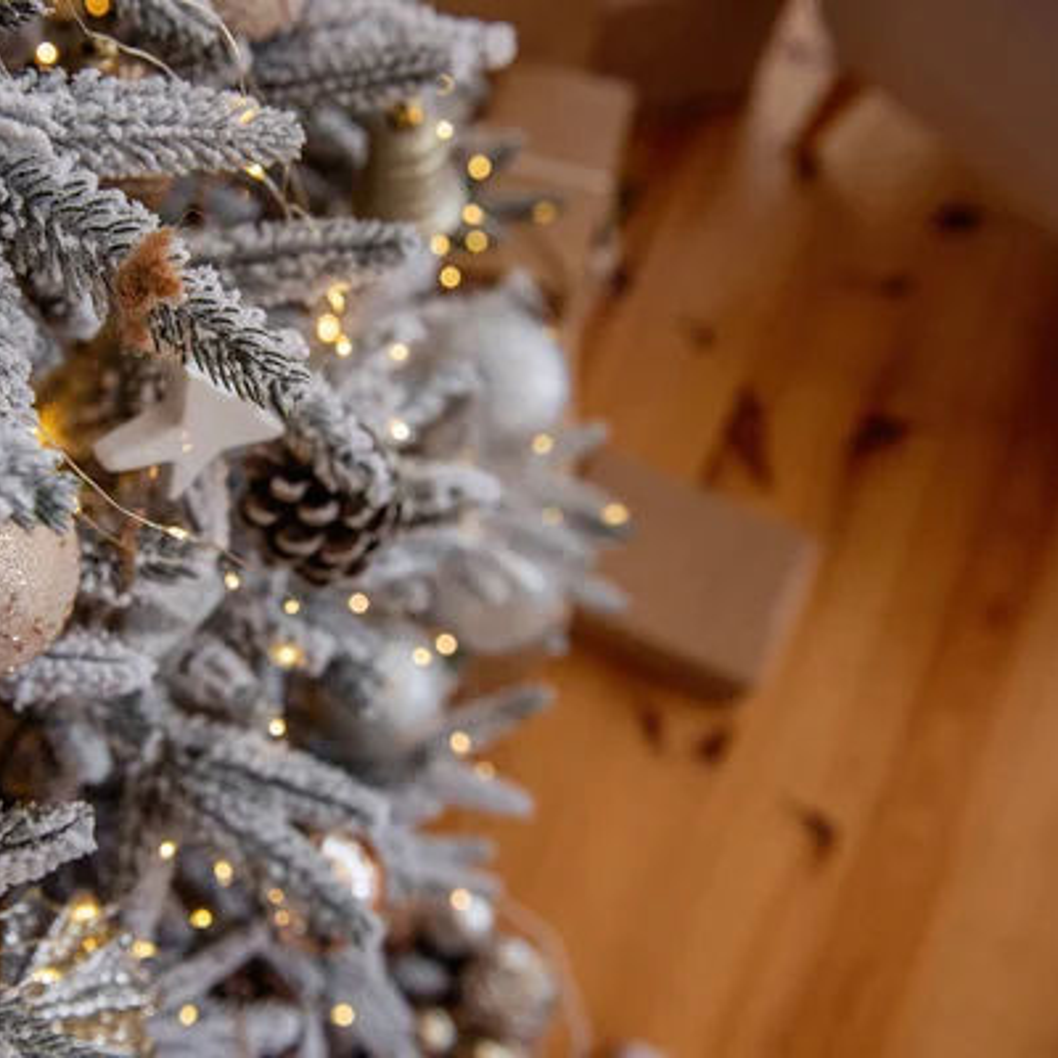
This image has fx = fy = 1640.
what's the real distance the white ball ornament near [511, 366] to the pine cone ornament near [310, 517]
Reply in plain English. They're about 27.9 centimetres apart.
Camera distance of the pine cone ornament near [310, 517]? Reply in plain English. That's 59.1 centimetres.
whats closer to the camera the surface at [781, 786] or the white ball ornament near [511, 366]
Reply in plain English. Going with the white ball ornament near [511, 366].
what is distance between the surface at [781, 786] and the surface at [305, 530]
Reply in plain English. Somewhere around 68.5 centimetres.
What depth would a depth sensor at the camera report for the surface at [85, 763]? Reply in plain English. 62.6 centimetres, roughly.
